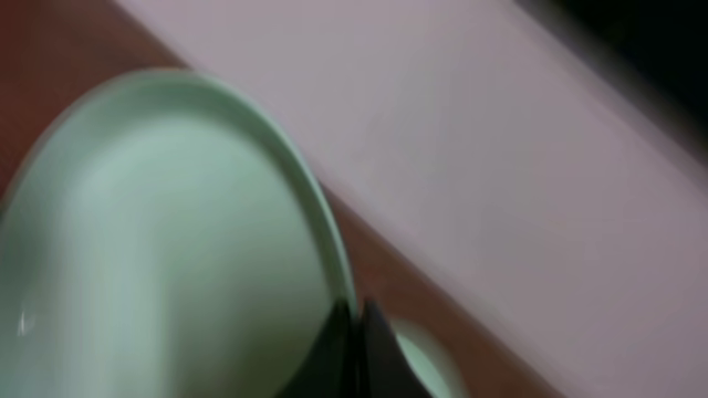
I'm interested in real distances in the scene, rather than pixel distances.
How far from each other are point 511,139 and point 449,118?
0.088 m

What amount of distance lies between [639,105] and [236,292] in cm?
53.6

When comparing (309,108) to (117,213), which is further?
(309,108)

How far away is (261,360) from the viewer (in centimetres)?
11.2

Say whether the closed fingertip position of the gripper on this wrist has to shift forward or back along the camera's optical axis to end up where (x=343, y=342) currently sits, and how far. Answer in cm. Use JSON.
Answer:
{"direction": "back", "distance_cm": 2.4}

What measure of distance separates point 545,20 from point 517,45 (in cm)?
4.0

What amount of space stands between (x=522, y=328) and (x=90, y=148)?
646 millimetres

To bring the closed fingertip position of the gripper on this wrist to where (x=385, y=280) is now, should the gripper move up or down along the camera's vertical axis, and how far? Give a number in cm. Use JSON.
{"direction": "down", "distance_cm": 8.1}

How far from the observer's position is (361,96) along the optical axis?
0.534 metres

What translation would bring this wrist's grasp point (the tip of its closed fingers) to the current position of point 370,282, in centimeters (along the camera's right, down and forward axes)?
(2.6, 8.0, 39.0)

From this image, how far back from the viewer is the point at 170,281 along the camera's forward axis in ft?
0.408

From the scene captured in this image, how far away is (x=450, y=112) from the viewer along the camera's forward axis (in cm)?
50.0

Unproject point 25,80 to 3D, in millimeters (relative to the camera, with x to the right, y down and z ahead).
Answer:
(-367, -133, 403)

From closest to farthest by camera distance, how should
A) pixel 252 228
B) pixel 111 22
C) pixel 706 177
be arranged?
pixel 252 228 → pixel 706 177 → pixel 111 22

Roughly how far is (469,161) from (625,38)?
0.235 meters

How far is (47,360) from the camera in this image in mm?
141

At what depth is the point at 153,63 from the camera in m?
0.542

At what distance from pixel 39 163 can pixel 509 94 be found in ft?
1.574

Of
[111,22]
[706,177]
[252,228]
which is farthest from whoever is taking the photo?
[111,22]

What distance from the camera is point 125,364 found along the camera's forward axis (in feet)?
0.431

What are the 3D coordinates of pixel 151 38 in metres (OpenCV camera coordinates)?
(-0.328, -0.262, 0.583)

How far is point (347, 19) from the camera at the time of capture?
0.497 metres

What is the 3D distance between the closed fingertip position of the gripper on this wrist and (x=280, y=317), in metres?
0.026

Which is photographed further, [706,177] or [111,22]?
[111,22]

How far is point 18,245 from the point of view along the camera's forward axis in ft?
0.484

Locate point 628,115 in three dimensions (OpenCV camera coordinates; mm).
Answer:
(344, -101, 439)

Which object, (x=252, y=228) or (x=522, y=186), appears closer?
(x=252, y=228)
